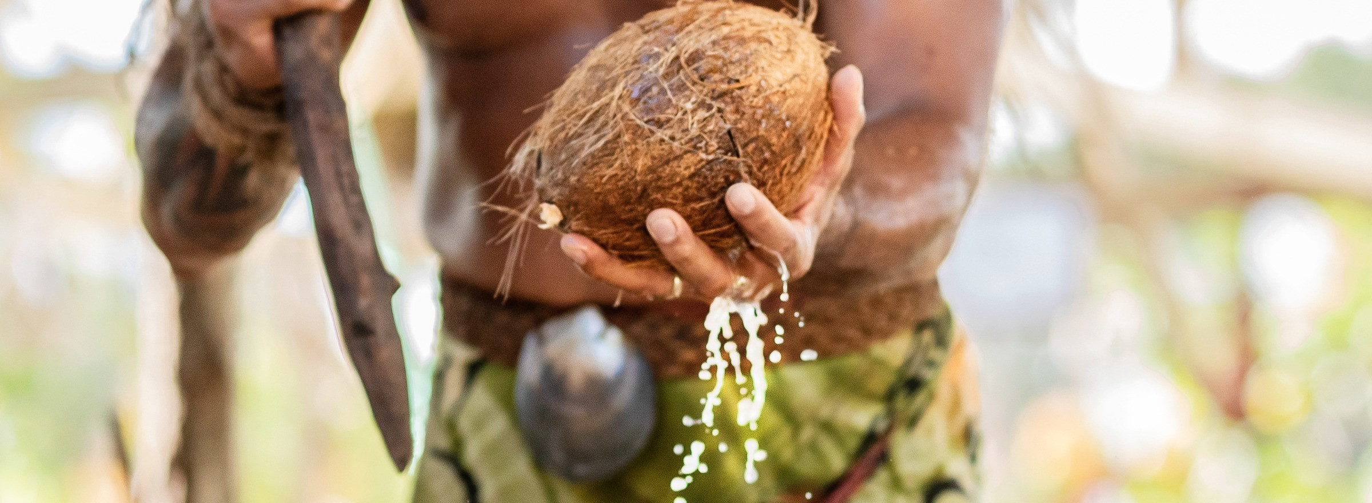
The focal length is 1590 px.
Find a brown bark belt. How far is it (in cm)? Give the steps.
Location: (690, 335)
Opposite edges: (447, 326), (941, 306)
Size in pixels = √((941 - 447)² + (326 - 306)²) = 494 px
True size ≈ 34.5 cm
Distance = focal length · true size / size in pixels = 1590 · 34.5 / 494 = 111.0 cm
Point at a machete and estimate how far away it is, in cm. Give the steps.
Location: (345, 218)
Opposite edges: (295, 16), (402, 469)
Size in pixels = √((402 - 295)² + (469 - 16)²) = 465 px
True size ≈ 24.9 cm
Distance = focal length · true size / size in pixels = 1590 · 24.9 / 465 = 85.1 cm
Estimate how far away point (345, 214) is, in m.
0.85
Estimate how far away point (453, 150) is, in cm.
112.3
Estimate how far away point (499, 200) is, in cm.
109.1
